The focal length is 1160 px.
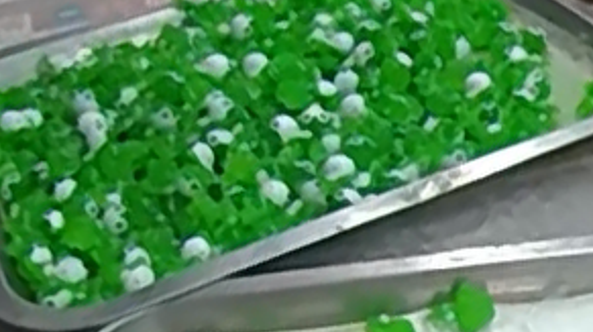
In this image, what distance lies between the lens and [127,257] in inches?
19.43

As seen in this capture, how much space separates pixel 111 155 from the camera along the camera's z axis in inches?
22.07

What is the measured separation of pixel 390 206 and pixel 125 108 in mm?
157

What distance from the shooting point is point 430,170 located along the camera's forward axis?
0.533m

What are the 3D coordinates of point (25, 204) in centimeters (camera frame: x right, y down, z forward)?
(-12.7, 1.8, 55.5)

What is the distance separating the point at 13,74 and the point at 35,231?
18.1 centimetres

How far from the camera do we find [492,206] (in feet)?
1.713

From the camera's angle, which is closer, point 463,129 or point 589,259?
point 589,259

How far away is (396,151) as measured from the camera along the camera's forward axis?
54.1 centimetres

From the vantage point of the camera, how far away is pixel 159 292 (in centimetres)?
47.9

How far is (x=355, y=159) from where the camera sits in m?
0.534

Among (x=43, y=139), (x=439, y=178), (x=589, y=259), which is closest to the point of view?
(x=589, y=259)

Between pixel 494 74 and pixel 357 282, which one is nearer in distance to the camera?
pixel 357 282

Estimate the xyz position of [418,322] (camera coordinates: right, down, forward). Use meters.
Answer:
(0.049, 0.063, 0.460)

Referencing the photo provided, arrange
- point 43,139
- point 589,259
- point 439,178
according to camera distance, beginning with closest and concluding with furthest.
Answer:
point 589,259 < point 439,178 < point 43,139

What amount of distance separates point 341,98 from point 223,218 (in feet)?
0.348

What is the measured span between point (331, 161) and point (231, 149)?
0.056m

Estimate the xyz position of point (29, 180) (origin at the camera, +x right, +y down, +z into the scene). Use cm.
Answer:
(-12.7, 0.7, 56.4)

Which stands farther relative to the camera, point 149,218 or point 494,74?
point 494,74

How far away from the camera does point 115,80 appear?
1.960ft

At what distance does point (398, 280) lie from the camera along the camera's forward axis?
0.472 metres

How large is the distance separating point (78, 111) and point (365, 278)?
184 millimetres

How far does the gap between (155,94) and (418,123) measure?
0.134 meters
